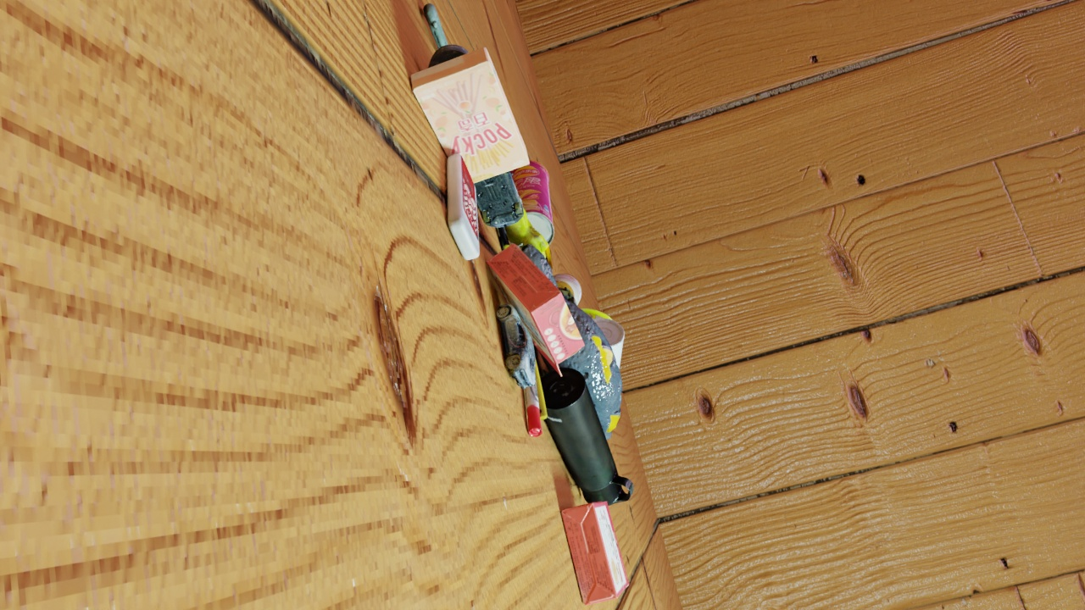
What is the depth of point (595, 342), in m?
1.048
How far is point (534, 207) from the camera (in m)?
1.208
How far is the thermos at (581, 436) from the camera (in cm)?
105.6
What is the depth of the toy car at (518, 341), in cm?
88.8
